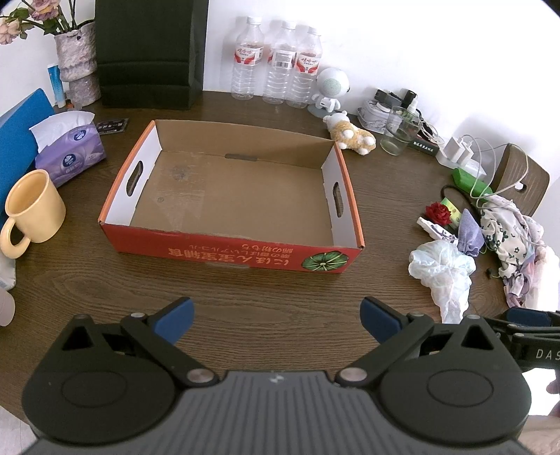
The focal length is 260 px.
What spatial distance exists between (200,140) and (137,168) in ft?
0.432

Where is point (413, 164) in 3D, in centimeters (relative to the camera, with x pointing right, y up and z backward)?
(35.4, 18.6, -60.2)

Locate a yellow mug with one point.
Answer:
[33, 208]

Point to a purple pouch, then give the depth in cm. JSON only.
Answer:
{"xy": [469, 233], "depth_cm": 43.8}

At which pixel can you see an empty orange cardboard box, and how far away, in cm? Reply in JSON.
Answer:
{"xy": [350, 207], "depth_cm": 36.2}

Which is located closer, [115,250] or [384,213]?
[115,250]

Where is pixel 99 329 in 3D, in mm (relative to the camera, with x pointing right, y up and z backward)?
(-66, -35, -76)

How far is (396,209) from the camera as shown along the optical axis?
0.484 m

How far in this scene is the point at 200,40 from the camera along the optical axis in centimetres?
46.6

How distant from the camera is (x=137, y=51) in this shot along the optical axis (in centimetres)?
40.8

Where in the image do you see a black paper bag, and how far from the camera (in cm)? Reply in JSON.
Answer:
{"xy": [147, 53], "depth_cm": 41.6}

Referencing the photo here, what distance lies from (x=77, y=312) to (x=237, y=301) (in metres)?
0.226

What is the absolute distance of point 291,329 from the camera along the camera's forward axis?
317 mm

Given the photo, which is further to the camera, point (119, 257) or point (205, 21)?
point (205, 21)

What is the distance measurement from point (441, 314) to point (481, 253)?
251mm

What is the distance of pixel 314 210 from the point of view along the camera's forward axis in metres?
0.432

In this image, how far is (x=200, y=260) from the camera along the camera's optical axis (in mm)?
335

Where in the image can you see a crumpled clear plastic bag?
(443, 268)

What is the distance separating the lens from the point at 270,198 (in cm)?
42.9

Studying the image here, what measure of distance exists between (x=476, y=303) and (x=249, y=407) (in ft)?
1.738

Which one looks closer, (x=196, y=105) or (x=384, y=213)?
(x=384, y=213)

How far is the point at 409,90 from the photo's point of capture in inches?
23.41
